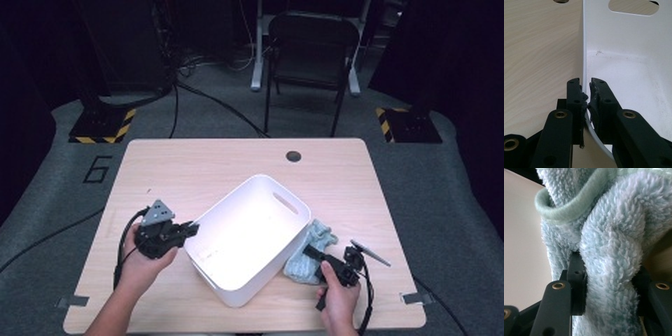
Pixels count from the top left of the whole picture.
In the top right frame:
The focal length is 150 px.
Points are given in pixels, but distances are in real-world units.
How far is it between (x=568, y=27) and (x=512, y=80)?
0.659 ft

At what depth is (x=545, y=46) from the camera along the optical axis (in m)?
0.319

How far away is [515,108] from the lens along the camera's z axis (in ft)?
0.736

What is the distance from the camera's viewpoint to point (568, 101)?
82 mm

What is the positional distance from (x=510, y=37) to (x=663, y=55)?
317 millimetres

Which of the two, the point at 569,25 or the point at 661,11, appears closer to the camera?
the point at 661,11

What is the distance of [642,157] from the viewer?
0.176 feet

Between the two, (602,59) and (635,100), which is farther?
(602,59)

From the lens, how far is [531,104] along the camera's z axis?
23.3 centimetres

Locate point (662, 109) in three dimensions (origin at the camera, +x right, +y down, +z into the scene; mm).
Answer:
(124, 43, 269)

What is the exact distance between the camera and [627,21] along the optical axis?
29.2 centimetres

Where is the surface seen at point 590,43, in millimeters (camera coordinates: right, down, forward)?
(4, -82, 312)

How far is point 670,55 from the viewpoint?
0.286m

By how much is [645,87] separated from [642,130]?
23.7cm

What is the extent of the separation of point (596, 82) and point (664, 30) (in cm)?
23.4

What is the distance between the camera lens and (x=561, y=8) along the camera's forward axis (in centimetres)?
42.7

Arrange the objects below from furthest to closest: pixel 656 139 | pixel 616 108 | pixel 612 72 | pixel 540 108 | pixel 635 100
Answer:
pixel 612 72 > pixel 635 100 > pixel 540 108 > pixel 616 108 > pixel 656 139

